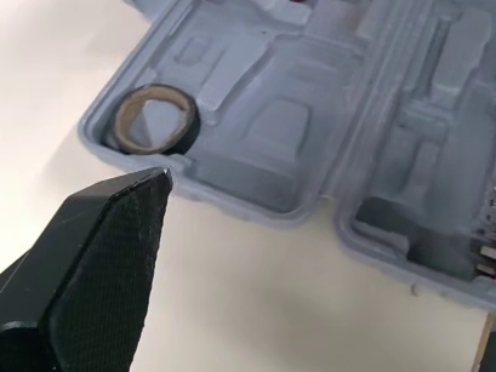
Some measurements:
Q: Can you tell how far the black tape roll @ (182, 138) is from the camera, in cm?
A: 22.9 cm
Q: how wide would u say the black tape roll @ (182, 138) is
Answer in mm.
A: 43 mm
